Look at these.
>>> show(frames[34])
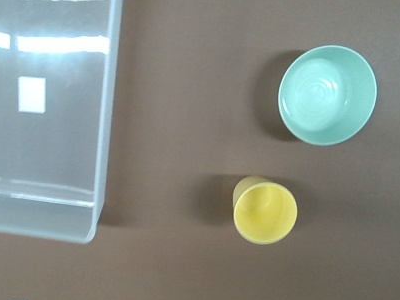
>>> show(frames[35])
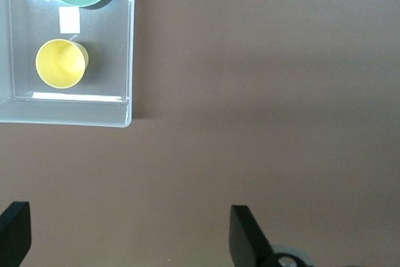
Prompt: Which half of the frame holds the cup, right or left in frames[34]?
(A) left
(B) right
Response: B

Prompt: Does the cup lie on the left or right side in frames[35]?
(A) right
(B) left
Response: B

